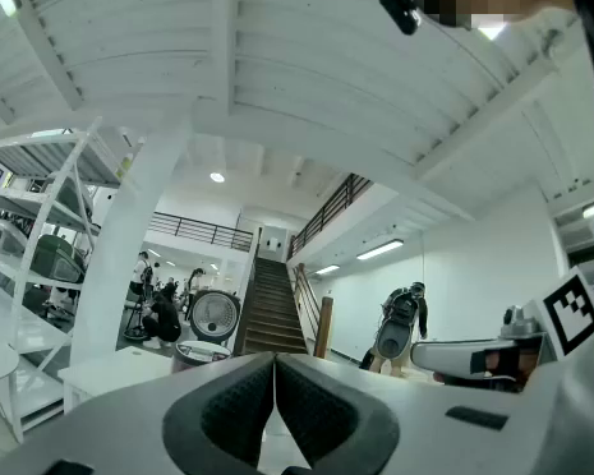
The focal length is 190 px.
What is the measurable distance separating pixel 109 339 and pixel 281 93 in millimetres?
2356

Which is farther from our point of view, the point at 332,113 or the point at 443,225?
the point at 443,225

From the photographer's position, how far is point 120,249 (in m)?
0.959

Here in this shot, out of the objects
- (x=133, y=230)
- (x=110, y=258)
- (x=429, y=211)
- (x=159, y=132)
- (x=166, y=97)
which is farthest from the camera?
(x=429, y=211)

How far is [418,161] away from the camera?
6.411 ft

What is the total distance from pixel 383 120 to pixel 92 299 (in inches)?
105.14

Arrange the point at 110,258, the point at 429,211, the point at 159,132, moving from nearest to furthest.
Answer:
1. the point at 110,258
2. the point at 159,132
3. the point at 429,211

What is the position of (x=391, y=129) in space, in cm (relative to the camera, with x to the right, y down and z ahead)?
(91.2, -103.6, 169.0)

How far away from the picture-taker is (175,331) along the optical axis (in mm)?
2094

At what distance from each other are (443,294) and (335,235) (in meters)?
2.168

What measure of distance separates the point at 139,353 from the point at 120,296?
480 millimetres

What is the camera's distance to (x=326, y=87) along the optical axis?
1.428 meters

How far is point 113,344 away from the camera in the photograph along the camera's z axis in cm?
84.9

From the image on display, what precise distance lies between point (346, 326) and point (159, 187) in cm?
459.9

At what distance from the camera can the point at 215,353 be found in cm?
61.9

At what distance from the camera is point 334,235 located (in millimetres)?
3942

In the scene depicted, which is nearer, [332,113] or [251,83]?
[251,83]

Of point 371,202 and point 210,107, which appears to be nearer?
point 210,107

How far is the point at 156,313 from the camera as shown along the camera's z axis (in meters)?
2.057

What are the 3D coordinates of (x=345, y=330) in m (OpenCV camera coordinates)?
(1.231, 2.221, 4.340)

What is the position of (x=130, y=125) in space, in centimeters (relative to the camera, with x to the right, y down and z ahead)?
(-161.3, -120.7, 140.8)

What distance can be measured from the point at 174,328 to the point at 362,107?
330.6 cm

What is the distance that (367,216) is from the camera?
2932 mm
